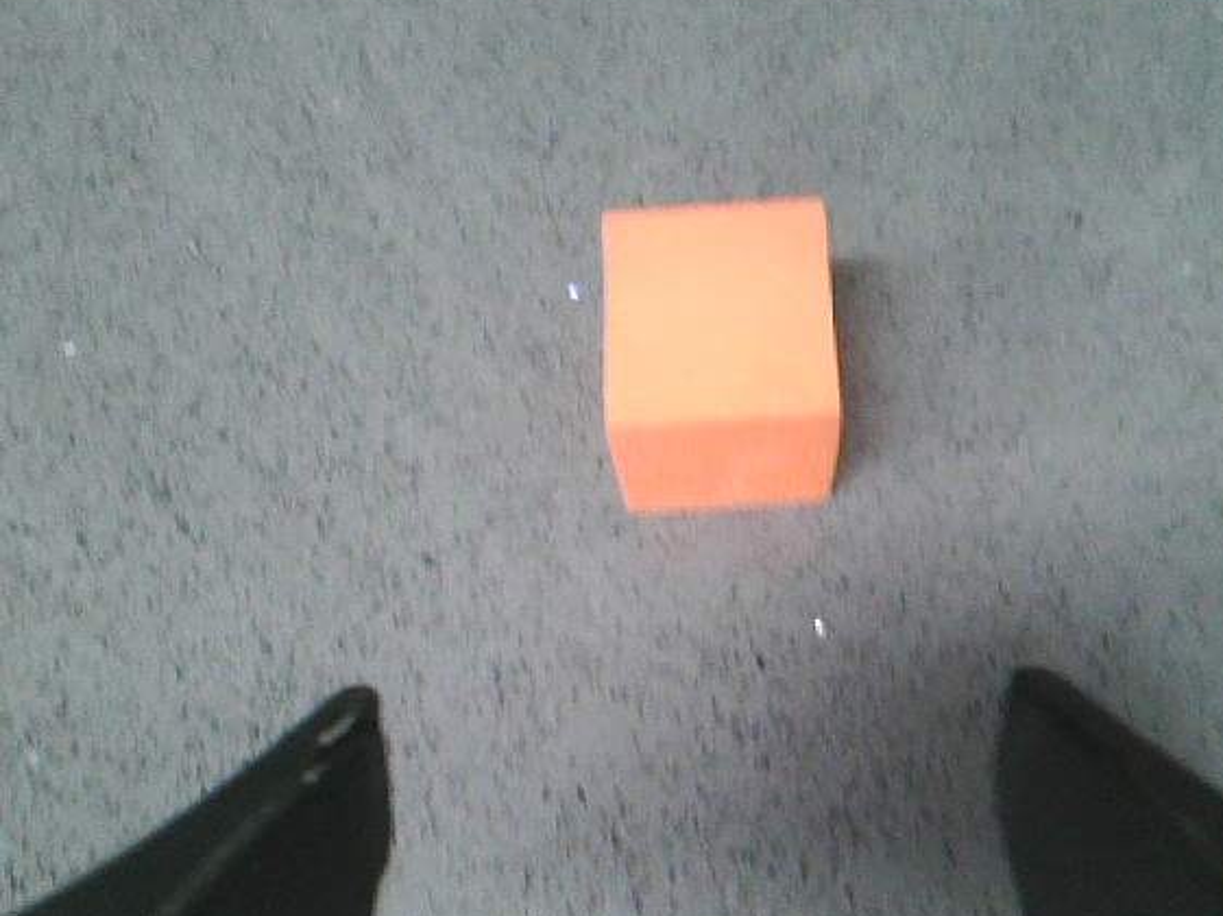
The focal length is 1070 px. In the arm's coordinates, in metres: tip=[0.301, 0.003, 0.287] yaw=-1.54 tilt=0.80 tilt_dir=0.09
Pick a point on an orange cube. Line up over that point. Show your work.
Orange cube: pixel (724, 404)
Where the gripper would land: (756, 884)
Error right in the image ≈ -0.002 m
Error up in the image ≈ 0.107 m
Image right, in the arm's axes = (cos(yaw), sin(yaw)) = (cos(-1.54), sin(-1.54)) = (0.031, -1.000)
Image up, in the arm's axes = (-sin(yaw), cos(yaw)) = (1.000, 0.031)
Move = error right × image right + error up × image up = -0.002 × (0.031, -1.000) + 0.107 × (1.000, 0.031) = (0.107, 0.005) m
New position = tip + move = (0.301, 0.003) + (0.107, 0.005) = (0.408, 0.008) m
Distance to move = √(0.107² + 0.005²) = 0.107 m
Lined up before the move (within 0.02 m)? 0.107 ≥ 0.02, so no
